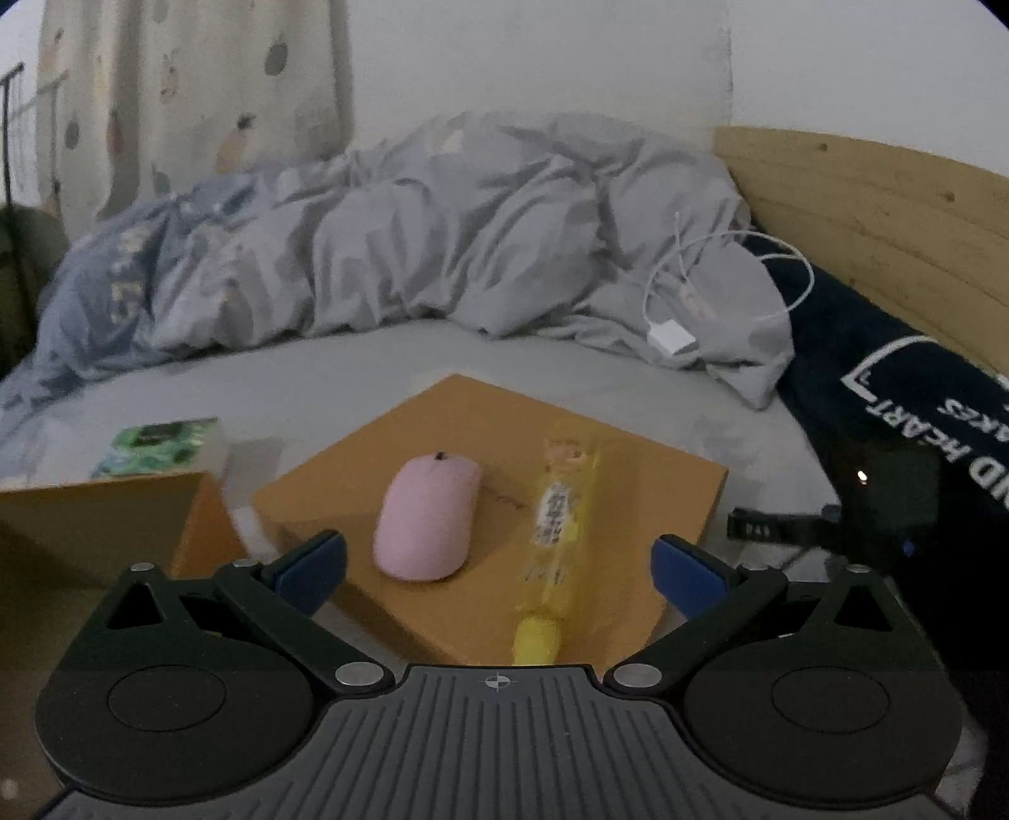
**Quick check: how far is the wooden headboard located at (811,183) from the pink mouse located at (425,519), in metres?**
0.981

**The pink mouse located at (425,519): how wide, in metres?**
0.056

